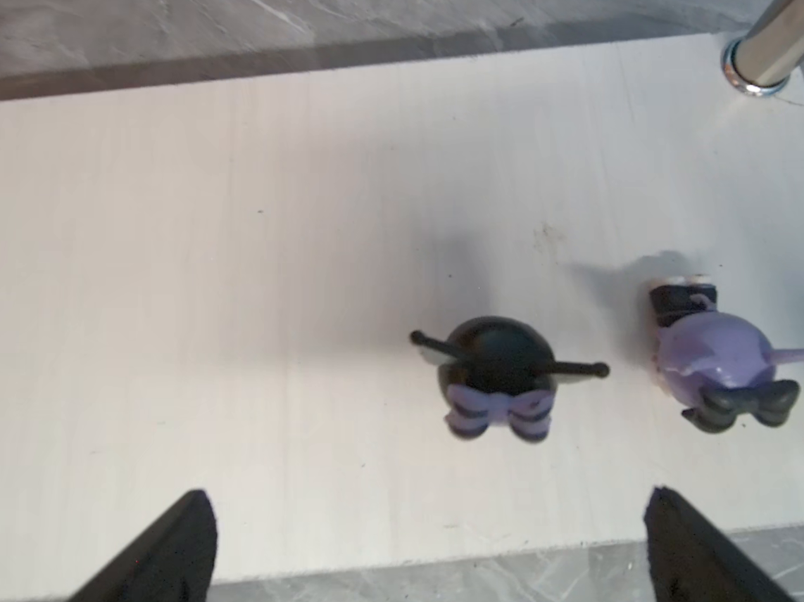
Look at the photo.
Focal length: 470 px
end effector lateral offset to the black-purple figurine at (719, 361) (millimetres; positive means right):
92
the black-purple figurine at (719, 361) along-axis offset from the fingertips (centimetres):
5.9
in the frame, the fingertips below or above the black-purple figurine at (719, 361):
below
